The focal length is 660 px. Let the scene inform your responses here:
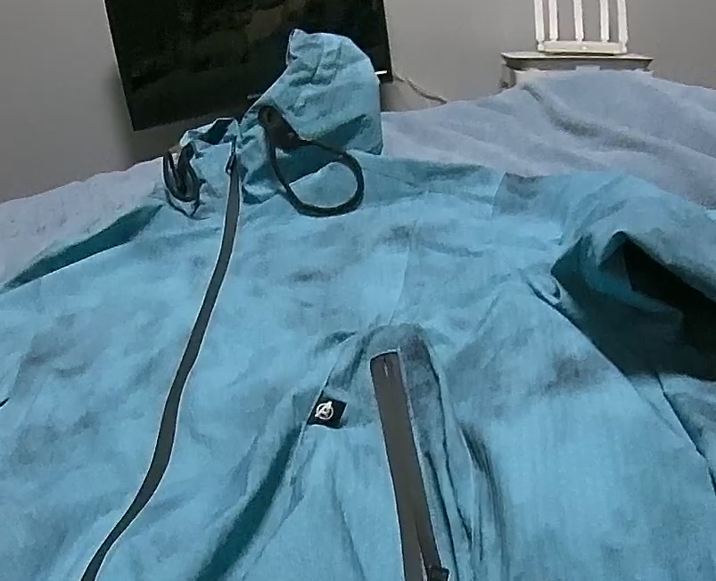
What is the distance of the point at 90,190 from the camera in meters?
1.037

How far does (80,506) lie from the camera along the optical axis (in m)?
0.348

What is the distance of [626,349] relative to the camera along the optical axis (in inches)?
15.05

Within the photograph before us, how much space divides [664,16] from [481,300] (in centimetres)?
176.2

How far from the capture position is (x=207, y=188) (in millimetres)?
722

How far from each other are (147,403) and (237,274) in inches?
7.47

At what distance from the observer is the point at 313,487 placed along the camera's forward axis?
304 mm

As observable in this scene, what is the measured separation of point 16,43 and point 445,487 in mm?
2224

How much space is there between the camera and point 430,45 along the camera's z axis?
1.883m

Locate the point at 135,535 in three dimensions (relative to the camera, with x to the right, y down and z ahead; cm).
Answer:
(-11.2, 11.6, 29.8)

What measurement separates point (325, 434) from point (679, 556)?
19.3 cm

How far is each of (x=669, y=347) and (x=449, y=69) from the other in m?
1.678

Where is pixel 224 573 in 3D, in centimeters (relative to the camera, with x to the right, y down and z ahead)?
(-5.9, 11.9, 26.2)

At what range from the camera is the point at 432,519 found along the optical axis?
0.986 feet

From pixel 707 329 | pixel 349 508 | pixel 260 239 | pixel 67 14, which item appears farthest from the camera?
pixel 67 14

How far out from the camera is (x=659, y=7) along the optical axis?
5.776ft

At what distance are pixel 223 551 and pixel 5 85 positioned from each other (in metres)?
2.228

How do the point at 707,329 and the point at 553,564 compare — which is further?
the point at 707,329

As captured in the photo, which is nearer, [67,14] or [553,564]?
[553,564]

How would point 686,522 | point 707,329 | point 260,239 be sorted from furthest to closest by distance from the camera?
point 260,239 > point 707,329 > point 686,522

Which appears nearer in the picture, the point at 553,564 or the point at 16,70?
the point at 553,564

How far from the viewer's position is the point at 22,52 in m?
1.933

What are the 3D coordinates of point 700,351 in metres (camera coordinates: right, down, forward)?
(0.216, 0.031, 0.380)
